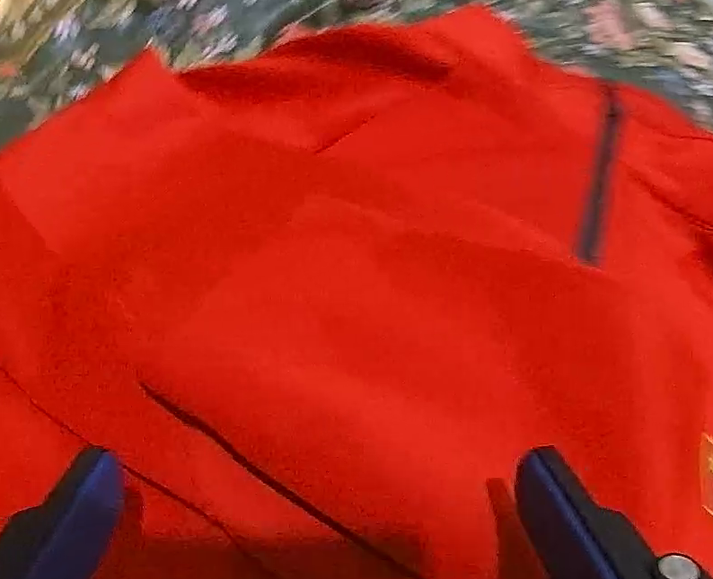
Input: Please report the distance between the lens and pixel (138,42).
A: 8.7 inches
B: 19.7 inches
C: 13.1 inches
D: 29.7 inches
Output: C
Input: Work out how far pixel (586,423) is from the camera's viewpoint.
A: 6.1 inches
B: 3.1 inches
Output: A
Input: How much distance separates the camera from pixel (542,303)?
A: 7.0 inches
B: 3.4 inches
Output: A
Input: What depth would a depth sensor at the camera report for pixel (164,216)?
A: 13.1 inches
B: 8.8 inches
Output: B
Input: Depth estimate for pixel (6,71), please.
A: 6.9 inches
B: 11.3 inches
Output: B
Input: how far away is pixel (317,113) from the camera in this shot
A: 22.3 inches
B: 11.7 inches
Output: B
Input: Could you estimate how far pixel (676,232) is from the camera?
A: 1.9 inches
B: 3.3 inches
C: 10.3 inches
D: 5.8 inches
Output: C
